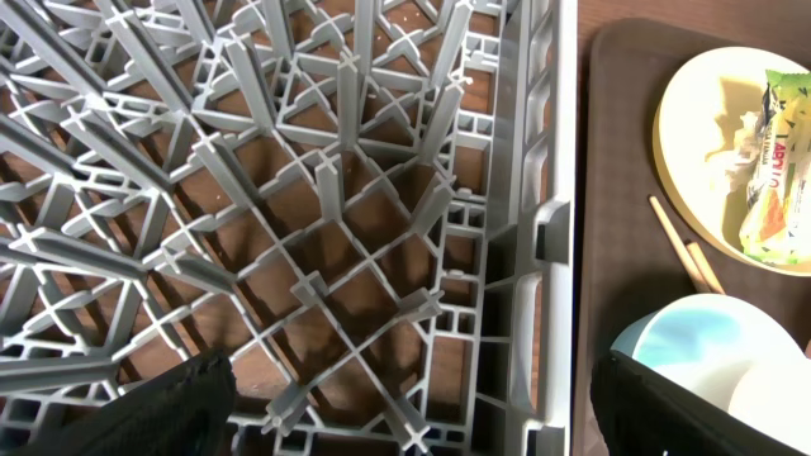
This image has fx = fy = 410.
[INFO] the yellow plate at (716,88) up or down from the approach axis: up
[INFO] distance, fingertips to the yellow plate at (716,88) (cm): 37
